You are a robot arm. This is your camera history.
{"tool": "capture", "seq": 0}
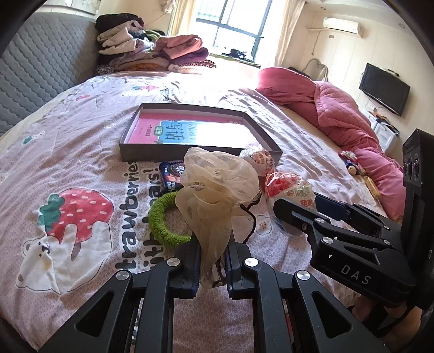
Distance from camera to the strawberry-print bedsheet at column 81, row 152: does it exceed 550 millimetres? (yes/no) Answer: no
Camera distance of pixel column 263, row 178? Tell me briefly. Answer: It's about 260 millimetres away.
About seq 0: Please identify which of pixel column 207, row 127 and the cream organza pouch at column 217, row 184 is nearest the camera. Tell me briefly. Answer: The cream organza pouch at column 217, row 184 is nearer.
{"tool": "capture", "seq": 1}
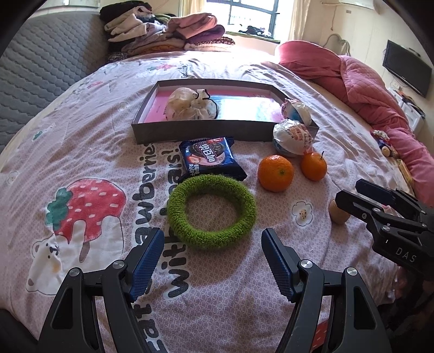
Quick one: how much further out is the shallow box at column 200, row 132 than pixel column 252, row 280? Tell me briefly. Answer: Depth difference is 100 millimetres.
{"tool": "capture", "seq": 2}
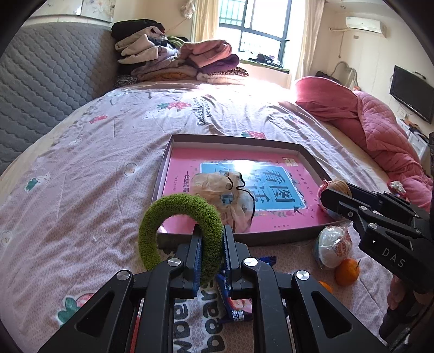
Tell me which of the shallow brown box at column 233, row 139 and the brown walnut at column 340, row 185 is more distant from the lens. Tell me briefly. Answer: Probably the shallow brown box.
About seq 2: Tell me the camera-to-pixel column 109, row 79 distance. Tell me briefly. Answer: It's roughly 791 millimetres from the lens.
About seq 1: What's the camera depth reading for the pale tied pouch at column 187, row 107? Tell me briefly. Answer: I'd say 232 millimetres.
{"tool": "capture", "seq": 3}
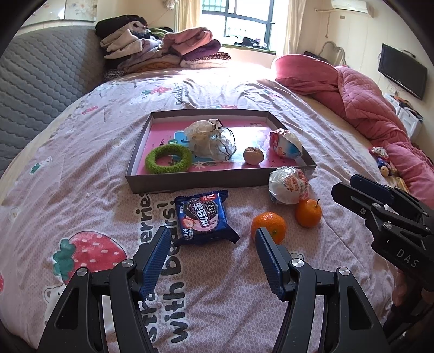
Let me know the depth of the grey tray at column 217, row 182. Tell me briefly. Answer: I'd estimate 234 millimetres.
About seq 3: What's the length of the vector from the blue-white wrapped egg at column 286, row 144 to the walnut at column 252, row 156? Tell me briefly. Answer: Around 66 millimetres, point to point.
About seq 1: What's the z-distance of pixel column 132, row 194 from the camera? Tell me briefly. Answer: Estimated at 159 millimetres.
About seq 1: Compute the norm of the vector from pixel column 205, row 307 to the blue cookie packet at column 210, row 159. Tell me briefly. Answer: Roughly 138 millimetres in a straight line.
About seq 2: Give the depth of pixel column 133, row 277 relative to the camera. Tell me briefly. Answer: 68 millimetres or so.
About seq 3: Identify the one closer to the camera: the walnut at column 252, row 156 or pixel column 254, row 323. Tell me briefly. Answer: It looks like pixel column 254, row 323 is nearer.
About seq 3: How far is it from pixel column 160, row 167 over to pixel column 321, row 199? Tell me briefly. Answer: My estimate is 256 millimetres.
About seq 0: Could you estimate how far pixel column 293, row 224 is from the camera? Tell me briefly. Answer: I'd estimate 120 millimetres.
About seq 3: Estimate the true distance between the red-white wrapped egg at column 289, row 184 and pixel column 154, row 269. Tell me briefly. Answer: I get 173 millimetres.
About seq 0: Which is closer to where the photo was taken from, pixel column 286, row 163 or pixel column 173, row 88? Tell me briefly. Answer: I'd say pixel column 286, row 163.
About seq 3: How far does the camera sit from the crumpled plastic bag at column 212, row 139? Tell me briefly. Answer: It's roughly 274 millimetres from the lens.
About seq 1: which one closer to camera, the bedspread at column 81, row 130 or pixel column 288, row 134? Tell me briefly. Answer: Pixel column 288, row 134 is closest.
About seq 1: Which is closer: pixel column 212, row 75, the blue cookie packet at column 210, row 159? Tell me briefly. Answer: The blue cookie packet at column 210, row 159.
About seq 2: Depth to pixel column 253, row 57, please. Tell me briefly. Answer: Its depth is about 2248 millimetres.
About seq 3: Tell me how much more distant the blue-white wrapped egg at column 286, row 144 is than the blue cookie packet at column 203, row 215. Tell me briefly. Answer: My estimate is 83 millimetres.
